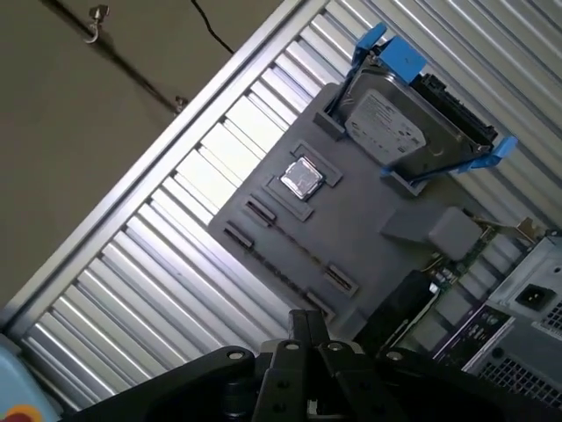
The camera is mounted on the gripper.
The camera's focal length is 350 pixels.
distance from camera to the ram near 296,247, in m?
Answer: 0.366 m.
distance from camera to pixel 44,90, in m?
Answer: 1.119 m.
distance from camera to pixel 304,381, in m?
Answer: 0.086 m.
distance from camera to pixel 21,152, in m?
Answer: 1.128 m.
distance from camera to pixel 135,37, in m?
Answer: 1.103 m.
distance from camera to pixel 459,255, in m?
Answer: 0.232 m.
